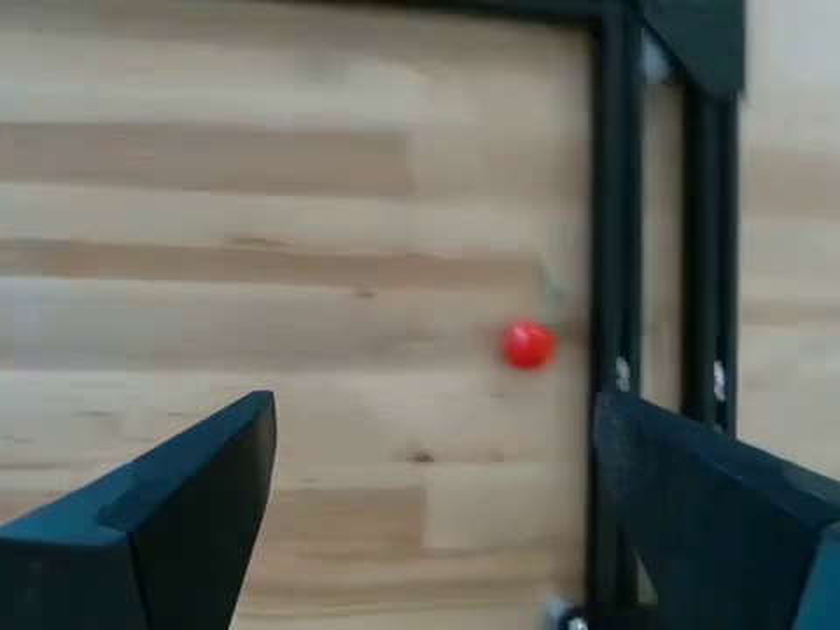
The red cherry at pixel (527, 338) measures 2.8 centimetres across.
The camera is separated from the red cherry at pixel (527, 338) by 30.2 centimetres.
